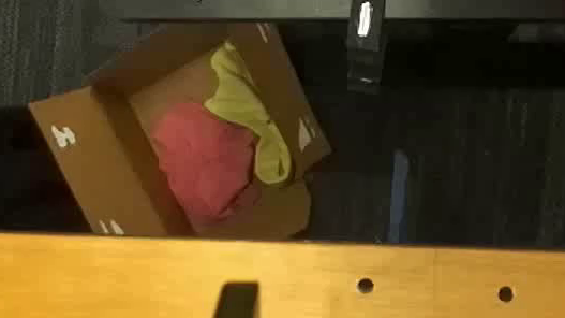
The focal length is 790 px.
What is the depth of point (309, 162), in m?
1.301
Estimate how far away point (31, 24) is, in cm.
156.7
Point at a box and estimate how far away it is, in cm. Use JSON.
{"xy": [94, 120], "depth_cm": 130.8}
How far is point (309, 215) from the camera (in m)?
1.422
